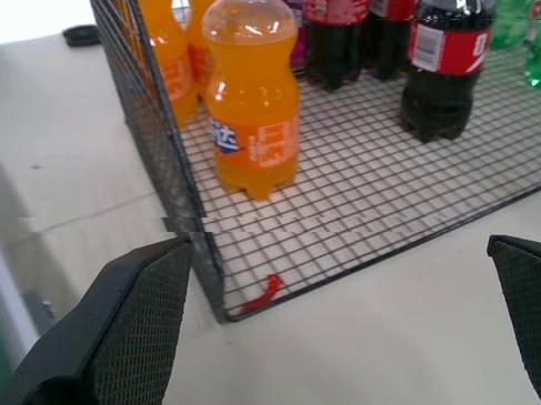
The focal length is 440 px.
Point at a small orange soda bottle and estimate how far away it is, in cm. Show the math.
Position in the image: (252, 71)
Endpoints: (211, 74), (291, 72)
Size in the image = sqrt((291 - 211)^2 + (74 - 72)^2) = 80 px
Real size: about 5.1 cm
Distance from the camera = focal length * real size / size in the image = 440 * 5.1 / 80 = 28.1 cm
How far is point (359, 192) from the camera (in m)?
0.326
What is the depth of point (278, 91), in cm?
28.0
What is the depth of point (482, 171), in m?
0.346
